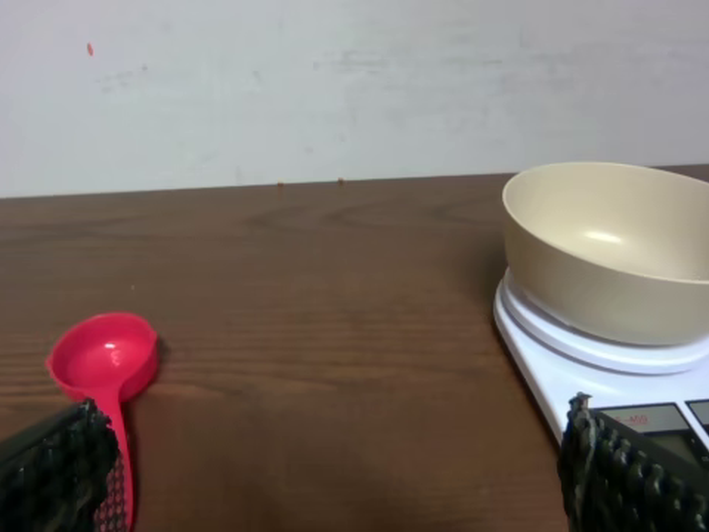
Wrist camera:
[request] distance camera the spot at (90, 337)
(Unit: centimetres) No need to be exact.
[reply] 32 cm
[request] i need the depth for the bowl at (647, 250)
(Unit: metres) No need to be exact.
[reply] 0.38 m
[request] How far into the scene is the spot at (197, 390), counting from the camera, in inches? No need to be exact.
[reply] 12 in
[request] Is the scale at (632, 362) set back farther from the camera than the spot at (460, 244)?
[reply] No
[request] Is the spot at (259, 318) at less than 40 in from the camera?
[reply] Yes
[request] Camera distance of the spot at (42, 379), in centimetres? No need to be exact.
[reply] 32 cm
